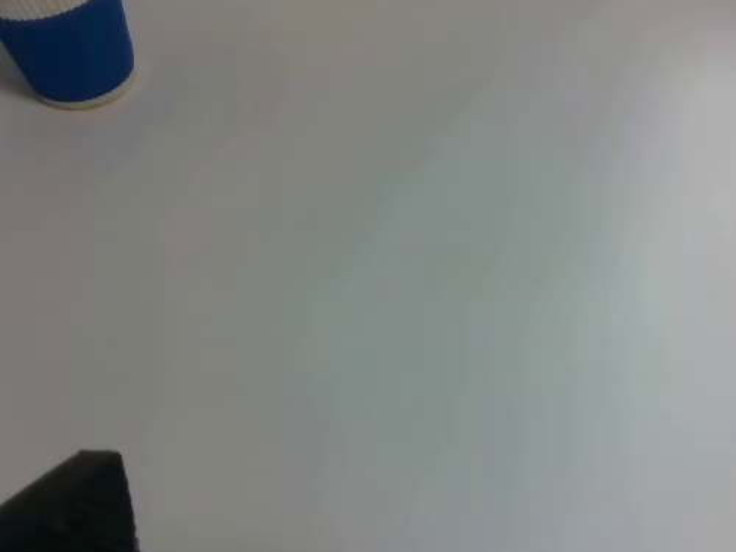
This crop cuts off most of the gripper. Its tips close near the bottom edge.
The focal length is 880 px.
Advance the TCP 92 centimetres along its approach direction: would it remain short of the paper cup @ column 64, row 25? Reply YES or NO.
NO
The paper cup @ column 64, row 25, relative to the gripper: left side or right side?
left
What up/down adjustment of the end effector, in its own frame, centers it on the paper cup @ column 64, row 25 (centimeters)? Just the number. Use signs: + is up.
+3.2
